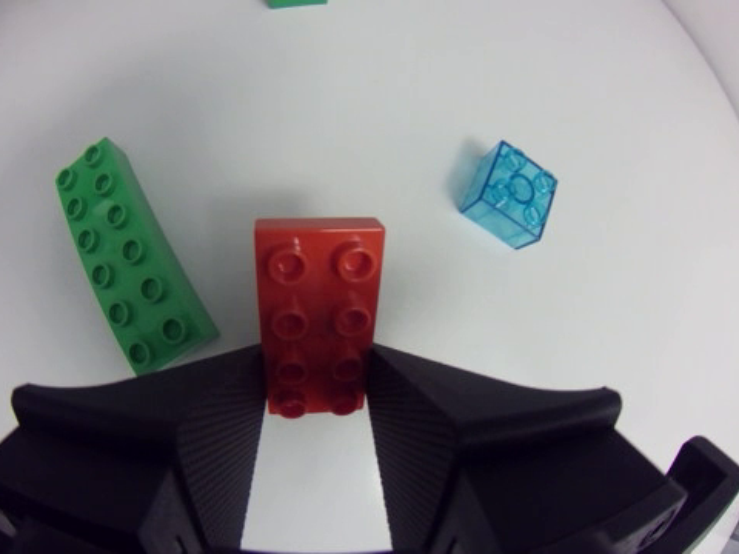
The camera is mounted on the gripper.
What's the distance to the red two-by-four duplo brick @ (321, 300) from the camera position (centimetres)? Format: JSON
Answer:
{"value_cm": 9.0}
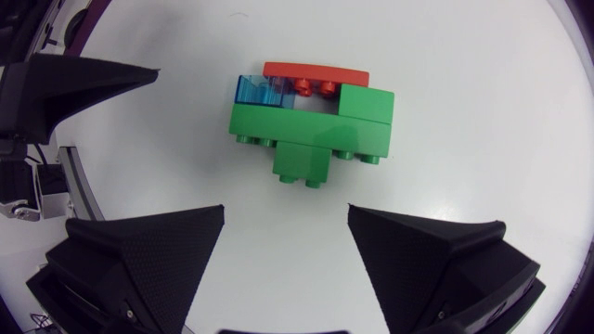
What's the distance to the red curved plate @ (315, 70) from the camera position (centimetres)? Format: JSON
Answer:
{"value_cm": 11.7}
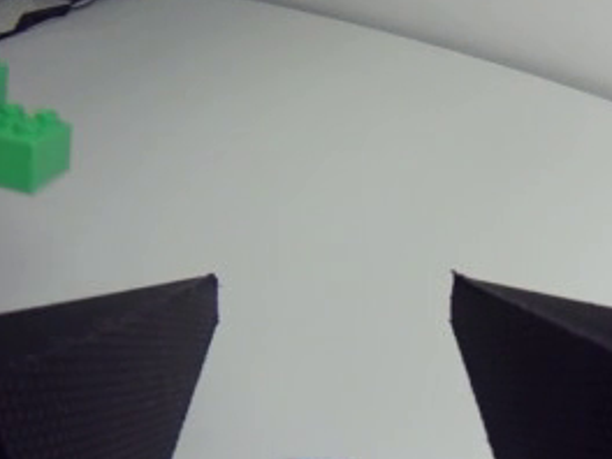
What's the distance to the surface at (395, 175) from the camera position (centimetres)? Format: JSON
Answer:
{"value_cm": 49.5}
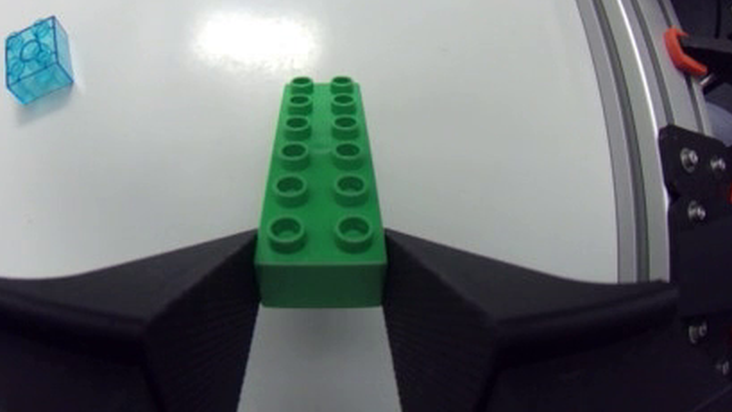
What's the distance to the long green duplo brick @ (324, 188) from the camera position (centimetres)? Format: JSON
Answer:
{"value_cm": 11.5}
